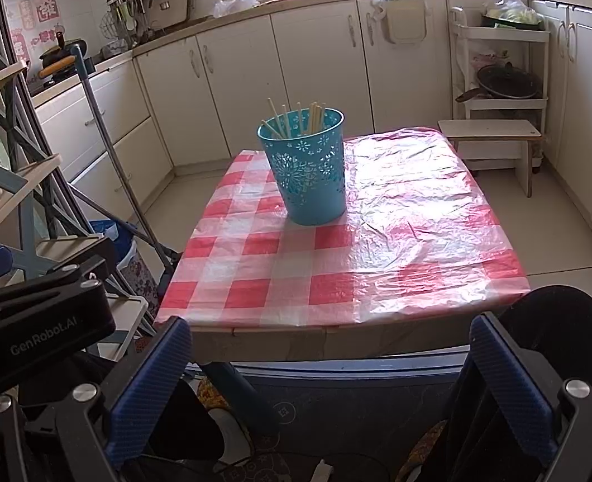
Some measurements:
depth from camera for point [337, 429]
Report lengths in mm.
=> ~680 mm.
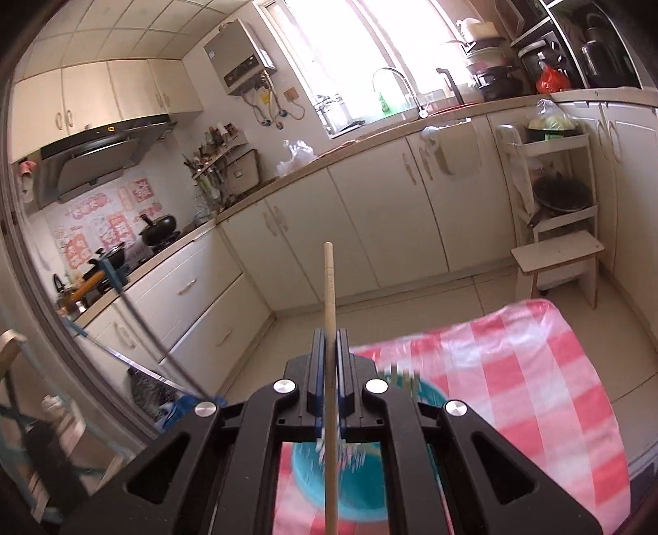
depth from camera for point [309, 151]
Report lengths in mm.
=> ~1295 mm.
